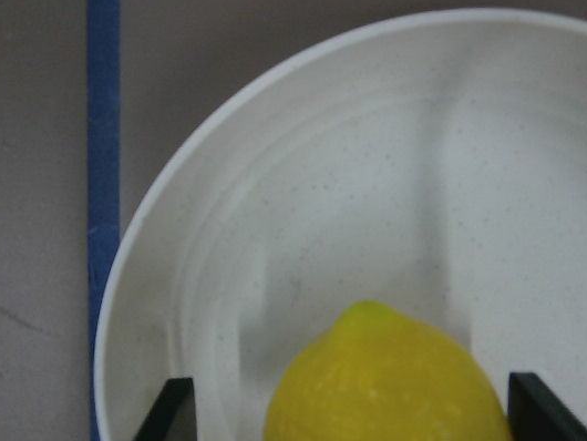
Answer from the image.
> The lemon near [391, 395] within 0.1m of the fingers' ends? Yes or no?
yes
